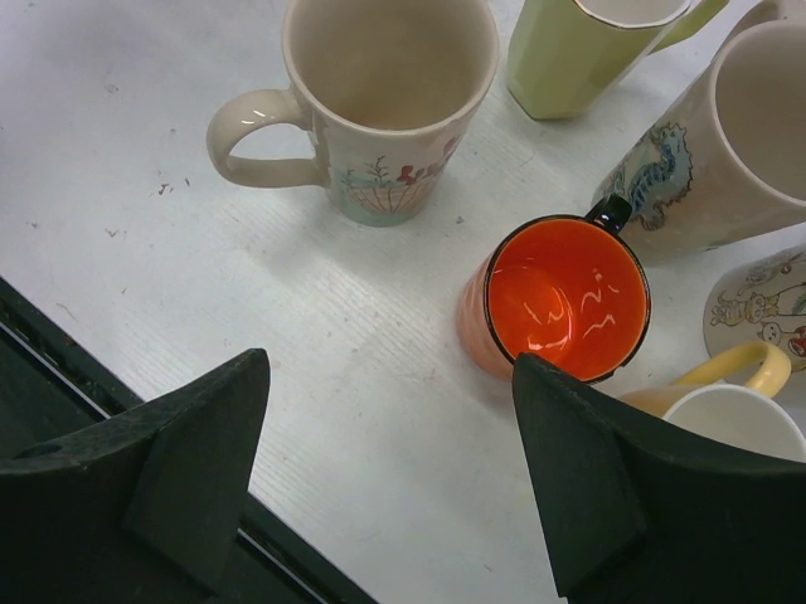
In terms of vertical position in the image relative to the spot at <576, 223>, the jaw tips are further down.
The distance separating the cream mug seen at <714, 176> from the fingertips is 0.18 m.
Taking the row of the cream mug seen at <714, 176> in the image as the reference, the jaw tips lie below it.
